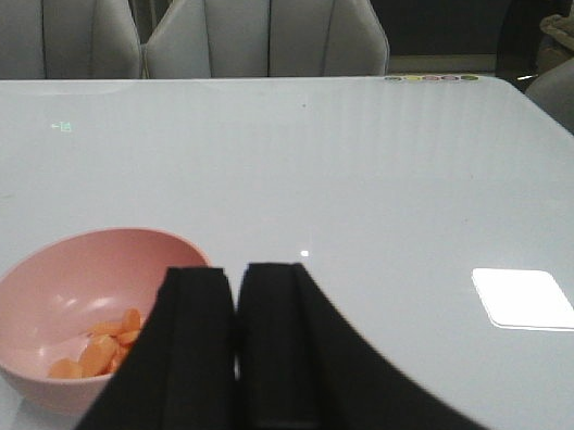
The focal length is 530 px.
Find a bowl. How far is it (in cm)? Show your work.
Pixel: (79, 281)
Edge pixels: (10, 384), (139, 228)
Span in the image = √((139 - 10)² + (384 - 228)²) = 202 px
True span ≈ 13.4 cm
Distance = focal length × true span / span in the image = 530 × 13.4 / 202 = 35.2 cm
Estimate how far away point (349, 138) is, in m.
0.64
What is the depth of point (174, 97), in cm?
79.7
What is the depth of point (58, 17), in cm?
113.2
